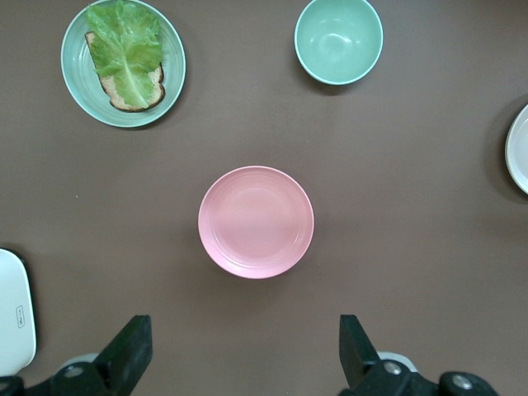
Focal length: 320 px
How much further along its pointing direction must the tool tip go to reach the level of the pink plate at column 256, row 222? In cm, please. 40.5 cm
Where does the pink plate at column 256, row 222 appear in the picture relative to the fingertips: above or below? above
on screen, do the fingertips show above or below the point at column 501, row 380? above
